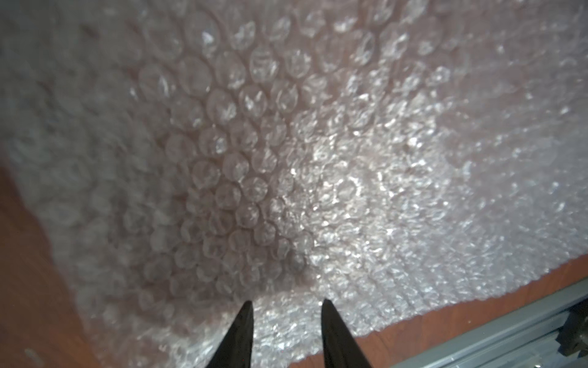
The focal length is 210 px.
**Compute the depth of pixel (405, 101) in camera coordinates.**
About 8.1 centimeters

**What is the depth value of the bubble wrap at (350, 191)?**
About 9.1 centimeters

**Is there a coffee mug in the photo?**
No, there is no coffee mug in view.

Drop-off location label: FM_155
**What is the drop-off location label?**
The drop-off location label is FM_155.

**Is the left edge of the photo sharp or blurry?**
Blurry

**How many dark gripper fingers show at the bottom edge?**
Two fingers

